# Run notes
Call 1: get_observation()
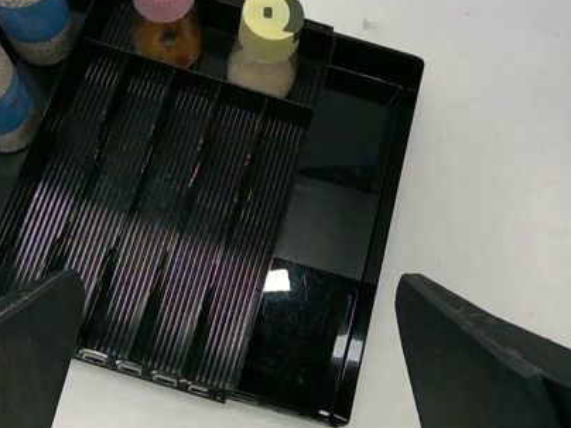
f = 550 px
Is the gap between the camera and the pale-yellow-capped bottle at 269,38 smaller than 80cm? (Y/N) Y.
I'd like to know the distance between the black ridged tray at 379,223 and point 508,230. Around 13.1cm, point to point.
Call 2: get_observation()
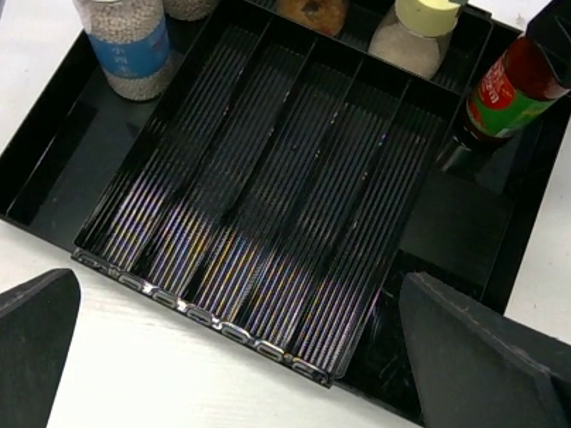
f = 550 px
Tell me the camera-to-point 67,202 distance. It's about 43.9cm away.
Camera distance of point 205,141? Looks like 44.7cm.
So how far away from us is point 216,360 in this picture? Close to 41.6cm.
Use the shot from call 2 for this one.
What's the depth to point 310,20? I'd estimate 46.9cm.
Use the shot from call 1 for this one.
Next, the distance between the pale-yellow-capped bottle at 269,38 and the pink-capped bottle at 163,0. ~8.5cm
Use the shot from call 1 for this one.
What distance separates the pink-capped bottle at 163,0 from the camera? I'd say 41.1cm.
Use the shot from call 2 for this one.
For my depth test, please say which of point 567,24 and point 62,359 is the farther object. Point 567,24 is the farther one.
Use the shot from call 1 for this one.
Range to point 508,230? Estimated at 52.0cm.
